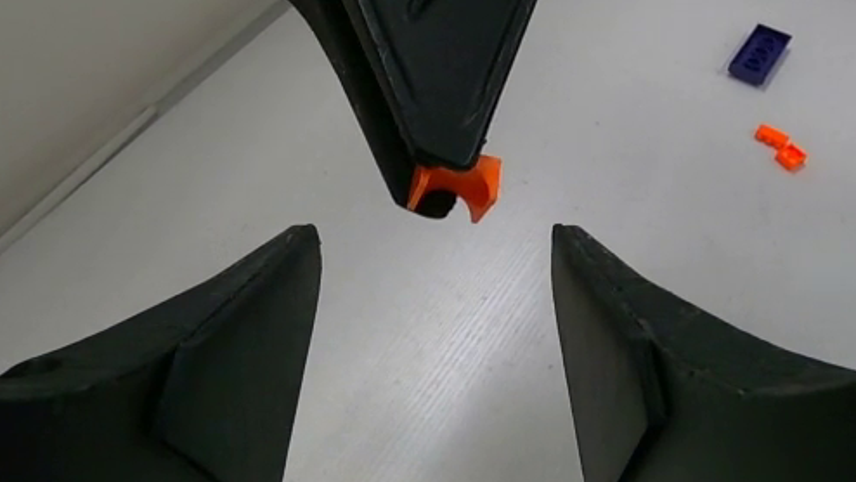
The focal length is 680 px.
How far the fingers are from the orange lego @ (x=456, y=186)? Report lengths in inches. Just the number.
0.6
